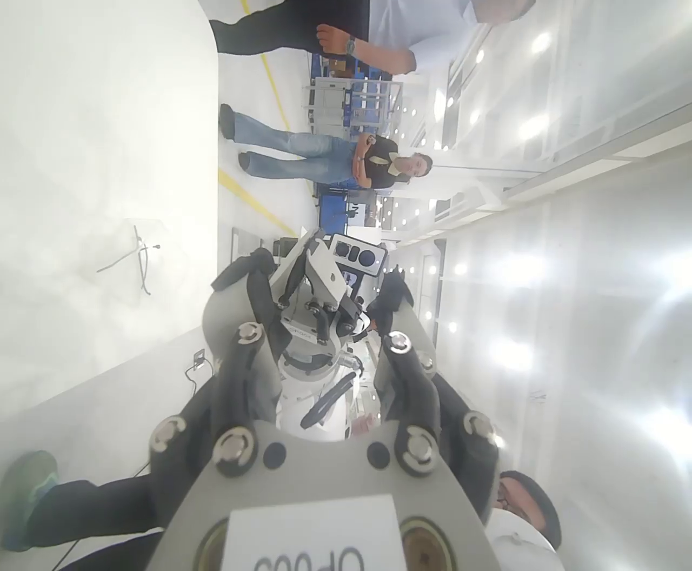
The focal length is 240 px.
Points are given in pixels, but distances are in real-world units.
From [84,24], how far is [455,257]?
6187 millimetres

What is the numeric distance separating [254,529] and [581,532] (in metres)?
5.234

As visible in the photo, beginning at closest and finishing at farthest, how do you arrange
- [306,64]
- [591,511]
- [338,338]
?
[338,338] < [591,511] < [306,64]

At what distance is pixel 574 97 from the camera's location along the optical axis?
3.428 m

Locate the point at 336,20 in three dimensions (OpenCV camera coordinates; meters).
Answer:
(0.019, -1.338, 1.224)

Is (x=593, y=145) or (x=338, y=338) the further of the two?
(x=593, y=145)

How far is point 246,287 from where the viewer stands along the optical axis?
0.343 feet

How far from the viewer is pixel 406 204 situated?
6.496 m

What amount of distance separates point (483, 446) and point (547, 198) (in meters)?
5.471

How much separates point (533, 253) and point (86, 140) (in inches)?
207.10

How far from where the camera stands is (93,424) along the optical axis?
97.1 cm

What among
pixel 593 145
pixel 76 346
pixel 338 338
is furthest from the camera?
pixel 593 145

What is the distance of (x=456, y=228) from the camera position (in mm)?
5652

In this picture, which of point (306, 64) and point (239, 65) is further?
point (306, 64)

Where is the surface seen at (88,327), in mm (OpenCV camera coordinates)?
(-279, 50, 275)

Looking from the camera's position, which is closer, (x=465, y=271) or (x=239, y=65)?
(x=239, y=65)

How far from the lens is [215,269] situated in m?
0.548

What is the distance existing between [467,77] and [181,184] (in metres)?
6.892

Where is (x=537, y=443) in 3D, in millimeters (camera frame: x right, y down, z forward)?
(3027, 2368, 3567)

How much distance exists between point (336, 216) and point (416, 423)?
21.359 feet

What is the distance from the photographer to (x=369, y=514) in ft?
0.157

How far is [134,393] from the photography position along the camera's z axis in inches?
45.65

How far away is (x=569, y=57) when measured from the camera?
3446 mm
